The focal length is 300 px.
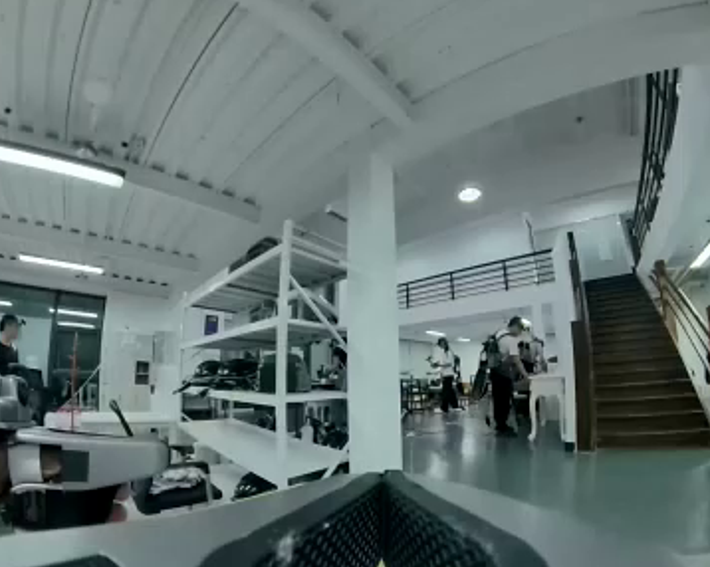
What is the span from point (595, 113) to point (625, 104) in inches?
24.34

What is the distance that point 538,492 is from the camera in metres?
1.46

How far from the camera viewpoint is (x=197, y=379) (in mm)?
2410

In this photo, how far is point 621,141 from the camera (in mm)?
5027

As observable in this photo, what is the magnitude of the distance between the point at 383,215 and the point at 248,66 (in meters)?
1.27

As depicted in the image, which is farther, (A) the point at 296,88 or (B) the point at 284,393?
(A) the point at 296,88

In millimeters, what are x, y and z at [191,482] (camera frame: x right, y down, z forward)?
(-1027, 1166, 1477)

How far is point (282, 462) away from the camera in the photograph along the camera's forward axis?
1.33 metres

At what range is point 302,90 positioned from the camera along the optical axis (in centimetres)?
183.2

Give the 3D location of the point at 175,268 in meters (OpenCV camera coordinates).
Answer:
(-2.712, -0.278, 4.280)

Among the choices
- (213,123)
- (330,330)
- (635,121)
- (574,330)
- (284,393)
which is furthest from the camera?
(635,121)

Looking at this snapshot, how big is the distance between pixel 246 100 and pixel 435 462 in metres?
3.24

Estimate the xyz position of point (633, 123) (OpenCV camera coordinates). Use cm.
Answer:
(555.0, -354.1, 443.0)

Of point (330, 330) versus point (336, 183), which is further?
point (336, 183)

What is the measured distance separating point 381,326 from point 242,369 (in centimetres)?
123.8

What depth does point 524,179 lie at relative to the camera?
21.310 feet

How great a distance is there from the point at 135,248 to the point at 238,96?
3.17 meters

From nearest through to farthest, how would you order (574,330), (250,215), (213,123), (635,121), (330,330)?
(330,330)
(213,123)
(574,330)
(250,215)
(635,121)

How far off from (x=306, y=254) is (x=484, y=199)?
6.68 m

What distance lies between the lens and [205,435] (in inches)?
86.88

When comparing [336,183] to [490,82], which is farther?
[336,183]

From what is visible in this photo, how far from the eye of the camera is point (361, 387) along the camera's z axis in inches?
65.05

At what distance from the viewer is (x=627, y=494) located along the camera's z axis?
1.12 m
